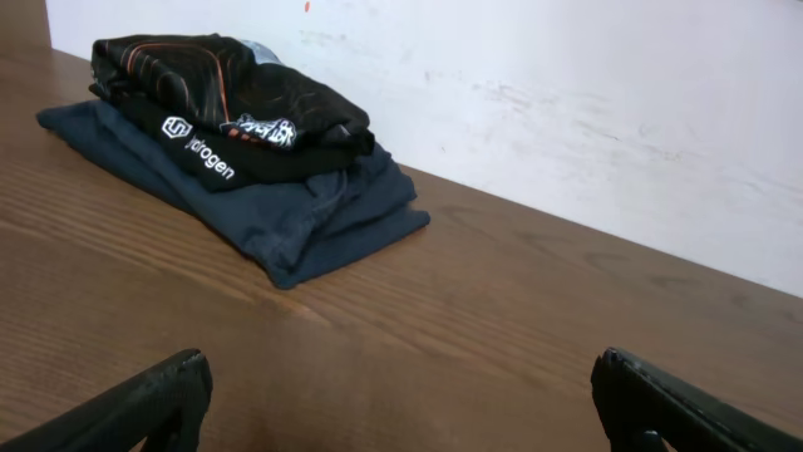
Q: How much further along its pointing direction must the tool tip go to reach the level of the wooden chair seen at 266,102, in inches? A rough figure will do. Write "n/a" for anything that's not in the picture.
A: n/a
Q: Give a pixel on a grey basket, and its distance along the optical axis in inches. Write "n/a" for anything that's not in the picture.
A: n/a
